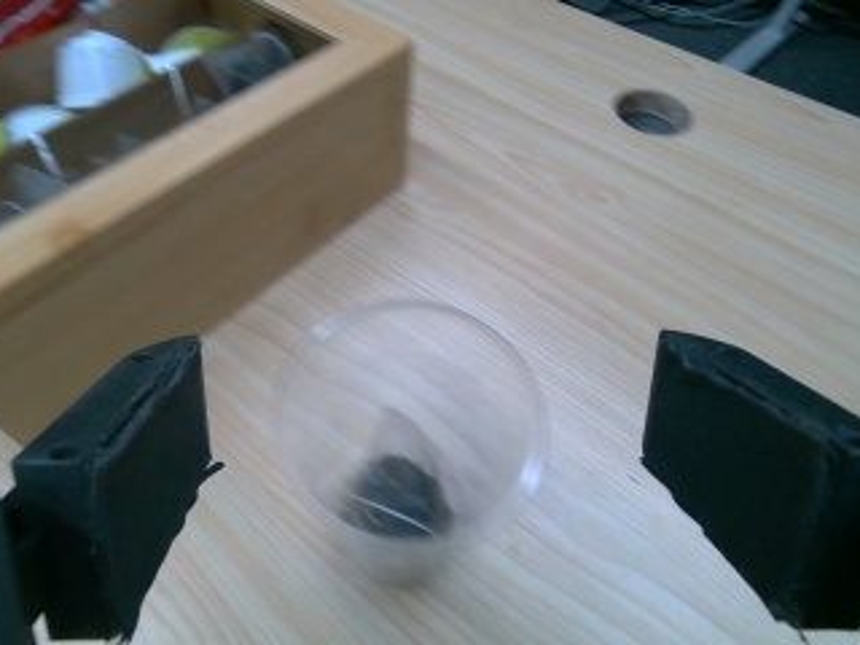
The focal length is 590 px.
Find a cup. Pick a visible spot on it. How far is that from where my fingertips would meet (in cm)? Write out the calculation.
Where the fingertips would meet: pixel (424, 356), depth ~ 11.2 cm
Cup: pixel (100, 63), depth ~ 28.1 cm
Ahead = object depth - fingertip depth = 28.1 - 11.2 = 16.9 cm
Right of the fingertips ~ -14.3 cm
Down from the fingertips ~ -13.2 cm
Total distance = sqrt(ahead**2 + right**2 + down**2) = sqrt(16.9**2 + (-14.3)**2 + (-13.2)**2) = 25.8 cm
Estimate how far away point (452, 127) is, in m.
0.368
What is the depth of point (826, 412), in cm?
6.8
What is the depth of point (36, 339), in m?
0.203
